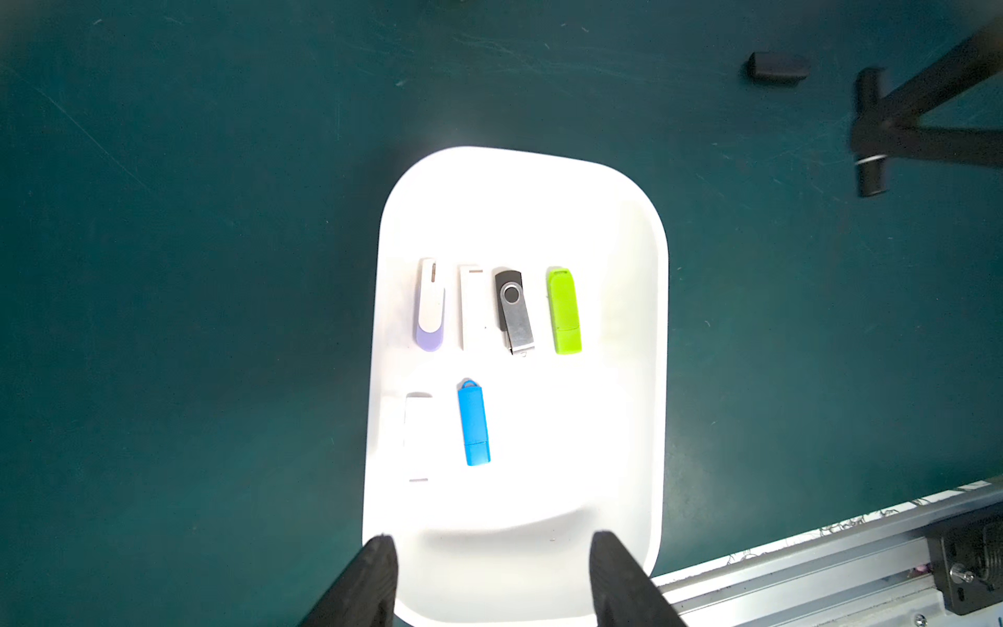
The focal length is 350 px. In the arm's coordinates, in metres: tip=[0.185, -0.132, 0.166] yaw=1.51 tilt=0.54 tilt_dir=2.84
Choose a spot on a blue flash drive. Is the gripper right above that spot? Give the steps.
Blue flash drive: pixel (471, 395)
Where the gripper would land: (465, 418)
Gap right in the picture ≈ 0.004 m
Gap up in the picture ≈ 0.014 m
Picture right, in the arm's axes = (cos(yaw), sin(yaw)) = (cos(1.51), sin(1.51)) = (0.061, 0.998)
Picture up, in the arm's axes = (-sin(yaw), cos(yaw)) = (-0.998, 0.061)
Move = gap right × picture right + gap up × picture up = 0.004 × (0.061, 0.998) + 0.014 × (-0.998, 0.061) = (-0.014, 0.005) m
Goal = tip + move = (0.185, -0.132) + (-0.014, 0.005) = (0.171, -0.127) m
Length of the move = √((-0.014)² + 0.005²) = 0.015 m
Lined up (within 0.02 m)? 0.015 < 0.02, so yes
